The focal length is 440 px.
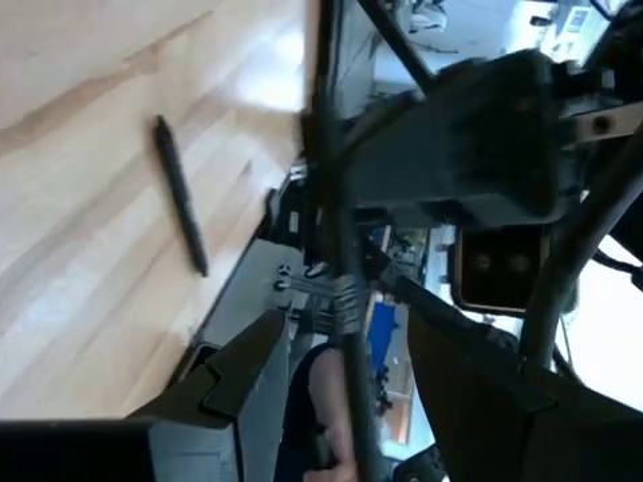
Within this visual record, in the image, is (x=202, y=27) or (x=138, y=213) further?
(x=202, y=27)

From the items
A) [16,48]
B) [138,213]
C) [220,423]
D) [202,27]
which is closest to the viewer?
[220,423]

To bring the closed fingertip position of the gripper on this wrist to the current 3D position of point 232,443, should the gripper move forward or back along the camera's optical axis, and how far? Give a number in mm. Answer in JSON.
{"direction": "back", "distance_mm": 53}

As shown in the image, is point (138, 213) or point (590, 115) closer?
point (590, 115)

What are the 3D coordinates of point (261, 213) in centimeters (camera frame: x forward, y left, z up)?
(48.1, 6.6, 3.0)

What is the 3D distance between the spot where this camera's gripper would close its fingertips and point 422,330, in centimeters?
2.2

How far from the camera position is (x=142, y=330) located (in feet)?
0.887

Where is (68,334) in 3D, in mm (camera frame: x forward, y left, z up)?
(200, 120, -44)

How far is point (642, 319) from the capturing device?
2.940 meters

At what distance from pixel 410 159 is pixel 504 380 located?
0.275 feet

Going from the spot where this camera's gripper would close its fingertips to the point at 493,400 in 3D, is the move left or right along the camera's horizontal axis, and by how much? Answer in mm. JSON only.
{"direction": "right", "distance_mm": 21}

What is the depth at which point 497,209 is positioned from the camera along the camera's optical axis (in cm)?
16.1

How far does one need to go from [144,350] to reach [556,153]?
0.255m

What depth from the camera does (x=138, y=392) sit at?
28.2 cm

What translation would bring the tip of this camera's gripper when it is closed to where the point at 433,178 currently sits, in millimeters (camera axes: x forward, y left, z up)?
(32, -30, 40)

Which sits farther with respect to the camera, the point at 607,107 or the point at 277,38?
the point at 277,38

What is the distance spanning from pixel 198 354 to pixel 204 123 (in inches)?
7.18

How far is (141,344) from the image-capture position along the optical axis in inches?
10.72

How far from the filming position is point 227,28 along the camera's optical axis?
29.8 cm

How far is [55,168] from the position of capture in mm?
171

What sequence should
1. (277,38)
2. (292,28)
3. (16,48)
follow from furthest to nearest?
(292,28)
(277,38)
(16,48)

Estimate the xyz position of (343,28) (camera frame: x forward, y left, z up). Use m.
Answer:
(0.614, -0.031, 0.299)

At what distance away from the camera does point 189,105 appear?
0.884 ft

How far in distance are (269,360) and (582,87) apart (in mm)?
145

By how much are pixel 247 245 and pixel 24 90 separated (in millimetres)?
312

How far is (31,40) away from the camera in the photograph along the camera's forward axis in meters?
0.149

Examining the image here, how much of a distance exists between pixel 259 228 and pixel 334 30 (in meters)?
0.282
